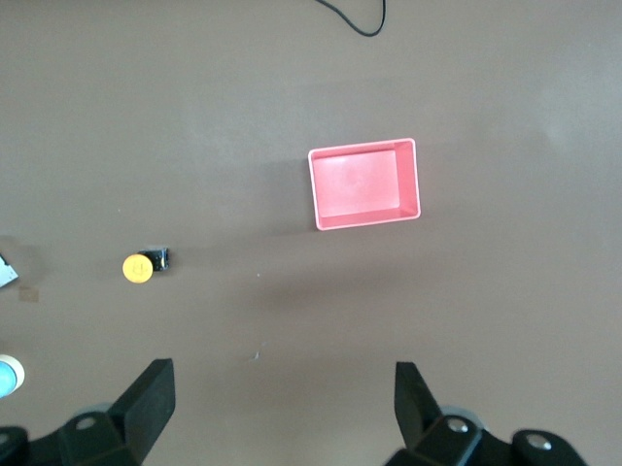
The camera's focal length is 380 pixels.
How far is the pink bin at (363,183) displaced vertically from the end effector's aim, in the end effector frame (m)? Answer in a sentence.

Offset is 0.089 m up.

Side offset from my fingertips to the yellow button (m)? Answer in a sentence.

I'd say 0.218 m to the left.

What lateral offset do the fingertips have to make up to be aligned with the pink bin (m)? Reply in plain English.

0.092 m to the right to line up with the pink bin.

What is the forward (approach-axis) distance from the jaw tips to the pink bin (m)? Tell me briefly.

0.423 m from the fingertips.

